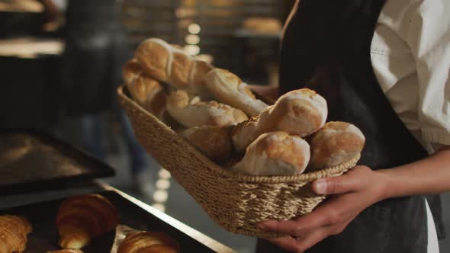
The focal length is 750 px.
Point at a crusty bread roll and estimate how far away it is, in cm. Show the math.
Position in the image: (285, 117)
Endpoints: (233, 139), (326, 102)
Size in the image = √((326 − 233)² + (139 − 102)²) = 100 px
Physical size ≈ 12.5 cm
Depth = focal length × physical size / size in the image = 750 × 12.5 / 100 = 93.8 cm
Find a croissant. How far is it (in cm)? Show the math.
Position in the image: (85, 219)
Endpoints: (59, 233), (112, 205)
Size in the image = √((112 − 59)² + (233 − 205)²) = 60 px
Physical size ≈ 9.3 cm
Depth = focal length × physical size / size in the image = 750 × 9.3 / 60 = 116.3 cm
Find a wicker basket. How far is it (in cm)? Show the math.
Position in the image: (223, 183)
Endpoints: (120, 100), (305, 212)
Size in the image = √((305 − 120)² + (212 − 100)²) = 216 px
Physical size ≈ 28.2 cm
Depth = focal length × physical size / size in the image = 750 × 28.2 / 216 = 97.9 cm
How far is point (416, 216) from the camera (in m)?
1.206
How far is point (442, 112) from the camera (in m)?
1.048
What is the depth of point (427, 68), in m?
1.040
